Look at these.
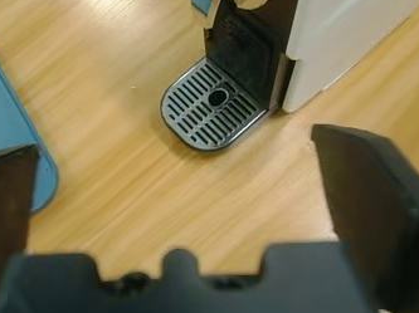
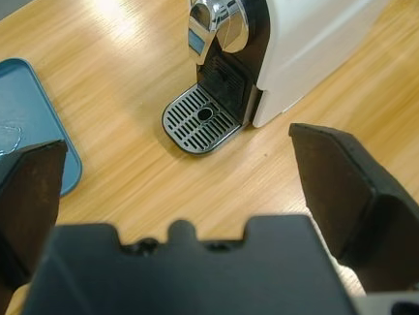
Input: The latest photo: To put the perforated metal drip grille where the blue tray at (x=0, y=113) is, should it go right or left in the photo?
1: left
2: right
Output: 1: left
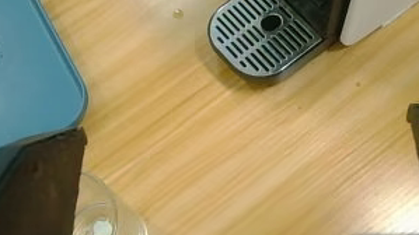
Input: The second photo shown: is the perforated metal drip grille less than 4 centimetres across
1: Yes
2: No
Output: 2: No
